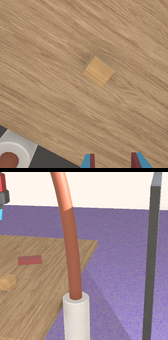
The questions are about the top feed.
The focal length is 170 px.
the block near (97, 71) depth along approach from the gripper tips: 22.1 centimeters
